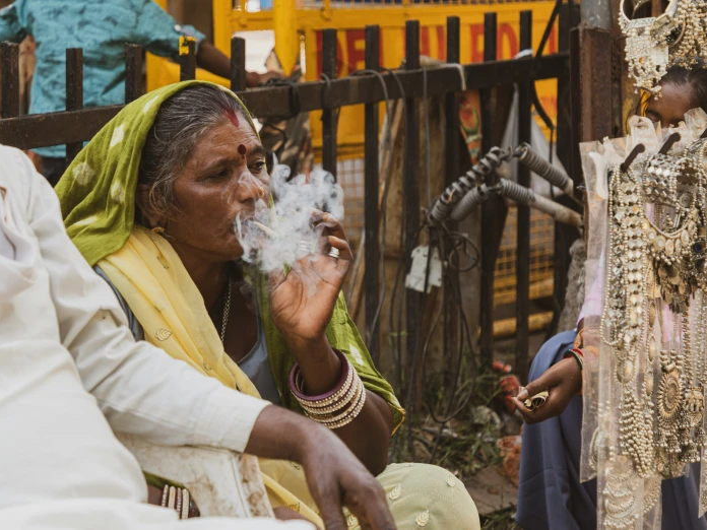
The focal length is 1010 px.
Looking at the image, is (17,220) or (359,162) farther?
(359,162)

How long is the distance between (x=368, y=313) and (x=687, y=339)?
7.11ft

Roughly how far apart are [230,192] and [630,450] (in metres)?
1.42

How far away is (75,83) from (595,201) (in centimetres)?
205

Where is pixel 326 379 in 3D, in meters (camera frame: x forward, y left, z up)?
(2.73, 0.07, -0.31)

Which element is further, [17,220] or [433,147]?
[433,147]

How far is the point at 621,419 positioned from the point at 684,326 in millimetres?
387

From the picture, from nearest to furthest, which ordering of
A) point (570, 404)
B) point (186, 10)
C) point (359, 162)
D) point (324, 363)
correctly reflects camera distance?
1. point (324, 363)
2. point (570, 404)
3. point (359, 162)
4. point (186, 10)

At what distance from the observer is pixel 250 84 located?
16.1 feet

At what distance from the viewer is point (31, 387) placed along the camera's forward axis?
2.10 m

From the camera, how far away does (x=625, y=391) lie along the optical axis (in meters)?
3.04

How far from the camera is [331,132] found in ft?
15.9

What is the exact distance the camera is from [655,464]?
3139mm

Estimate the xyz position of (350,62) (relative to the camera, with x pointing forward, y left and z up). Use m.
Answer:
(6.43, 0.02, 1.29)

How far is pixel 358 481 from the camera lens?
6.75 ft

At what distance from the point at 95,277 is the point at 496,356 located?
13.6ft

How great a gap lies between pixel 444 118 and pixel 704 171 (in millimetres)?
2484

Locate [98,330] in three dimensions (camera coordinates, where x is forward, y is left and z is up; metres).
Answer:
(2.36, 0.59, -0.15)

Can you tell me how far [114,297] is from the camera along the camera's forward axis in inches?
95.0

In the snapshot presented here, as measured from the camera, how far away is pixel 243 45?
445cm

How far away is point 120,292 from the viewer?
264 cm

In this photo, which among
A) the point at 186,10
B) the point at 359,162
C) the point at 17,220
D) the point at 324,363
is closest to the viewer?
the point at 17,220

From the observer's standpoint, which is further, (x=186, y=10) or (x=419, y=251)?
(x=186, y=10)
